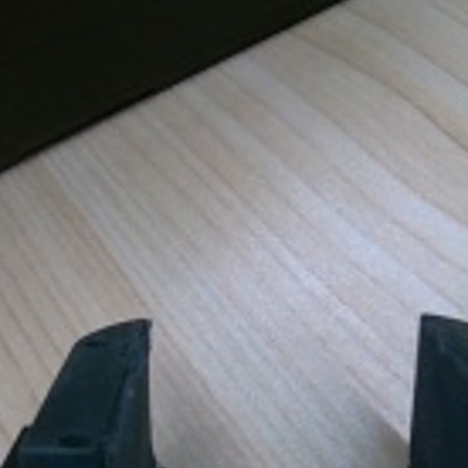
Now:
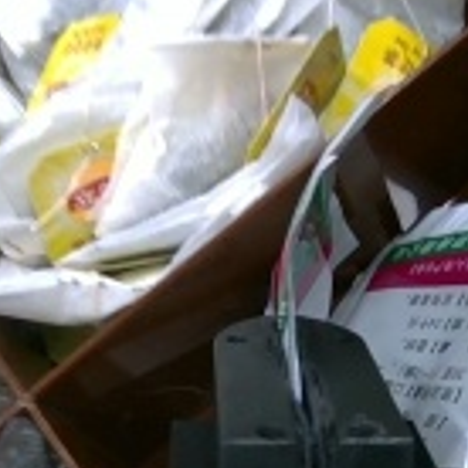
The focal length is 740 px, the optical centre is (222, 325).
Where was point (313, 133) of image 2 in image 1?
out of view
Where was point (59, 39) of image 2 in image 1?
out of view
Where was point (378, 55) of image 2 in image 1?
out of view
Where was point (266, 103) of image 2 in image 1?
out of view
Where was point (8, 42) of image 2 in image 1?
out of view
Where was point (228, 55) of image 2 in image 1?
out of view
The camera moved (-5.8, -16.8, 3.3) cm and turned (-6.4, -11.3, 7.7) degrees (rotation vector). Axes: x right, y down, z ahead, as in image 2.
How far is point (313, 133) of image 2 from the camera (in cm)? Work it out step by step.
Same point in image 1: out of view, so can't triangulate
Depth ≈ 13.1 cm
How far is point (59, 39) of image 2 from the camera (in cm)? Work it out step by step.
Same point in image 1: out of view, so can't triangulate
Depth ≈ 17.8 cm
